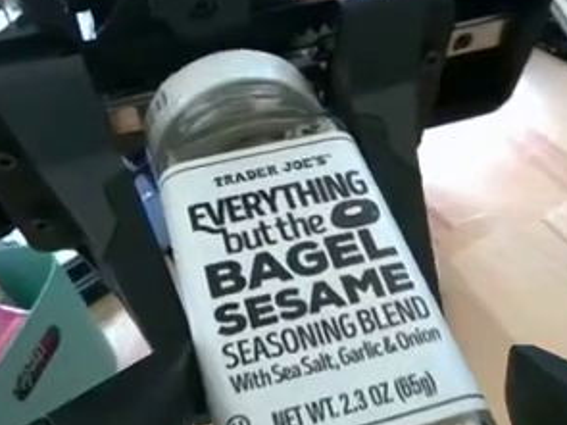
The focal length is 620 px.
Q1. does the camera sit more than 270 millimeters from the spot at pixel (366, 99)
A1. No

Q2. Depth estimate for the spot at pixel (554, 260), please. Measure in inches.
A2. 15.6 inches

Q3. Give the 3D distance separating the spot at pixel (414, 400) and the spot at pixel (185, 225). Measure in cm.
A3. 5.4 centimeters

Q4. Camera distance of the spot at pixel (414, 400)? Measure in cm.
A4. 9.4 centimeters

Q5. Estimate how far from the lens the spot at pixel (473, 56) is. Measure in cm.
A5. 18.6 centimeters

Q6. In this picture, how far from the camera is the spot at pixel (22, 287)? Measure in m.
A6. 0.517 meters

